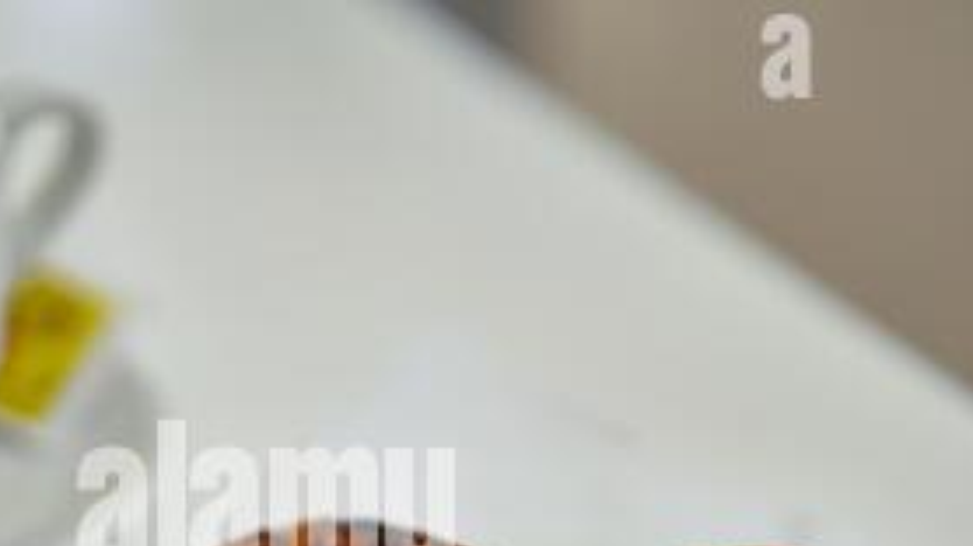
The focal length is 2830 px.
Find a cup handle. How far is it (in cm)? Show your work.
Pixel: (61, 173)
Endpoints: (33, 257), (47, 92)
Size in the image = sqrt((47 - 33)^2 + (257 - 92)^2) = 166 px
Physical size ≈ 3.1 cm
Distance = focal length * physical size / size in the image = 2830 * 3.1 / 166 = 52.8 cm
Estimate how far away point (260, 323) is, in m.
0.581
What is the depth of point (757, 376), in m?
0.557
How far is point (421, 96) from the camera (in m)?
0.687
